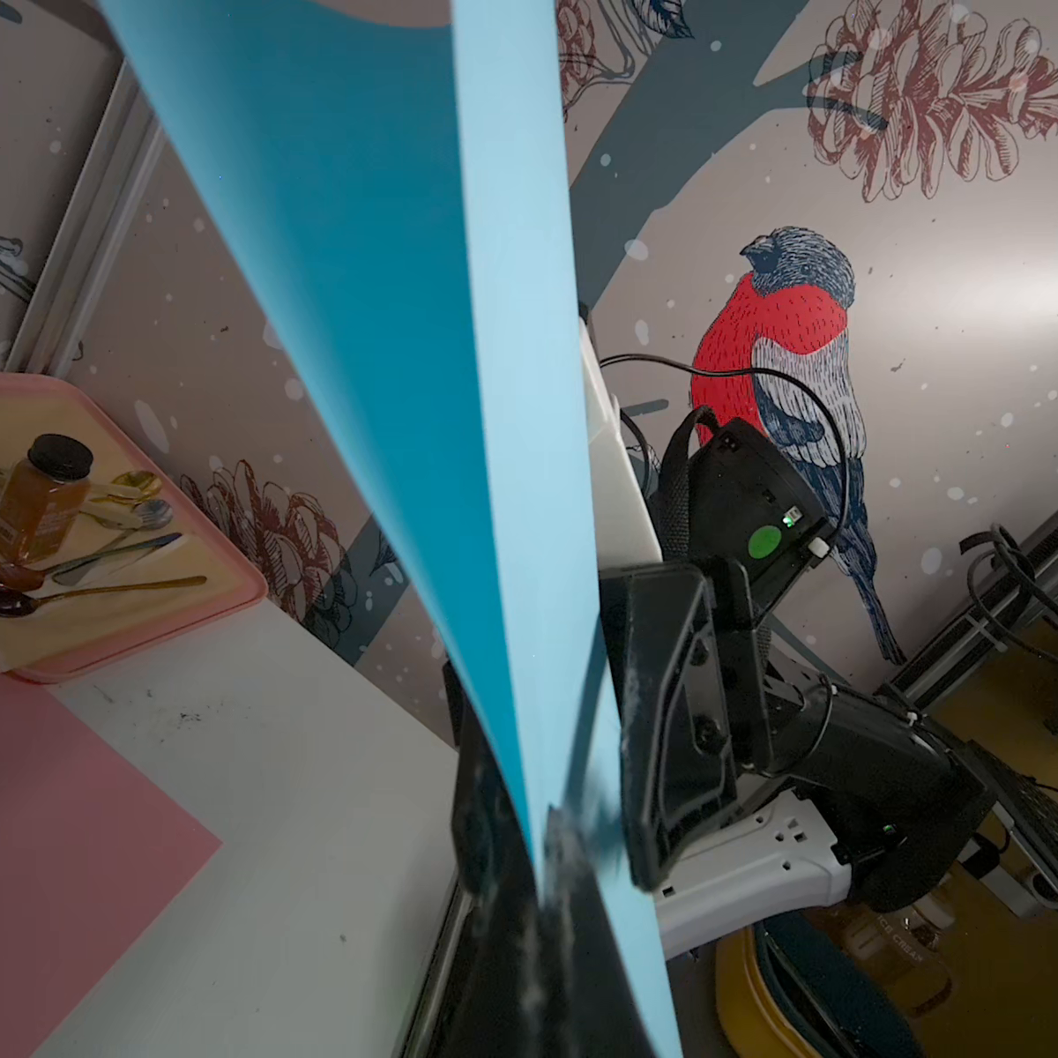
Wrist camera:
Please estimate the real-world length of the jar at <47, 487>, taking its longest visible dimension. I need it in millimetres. Around 112 mm long.
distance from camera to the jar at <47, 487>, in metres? It's about 0.495 m away.
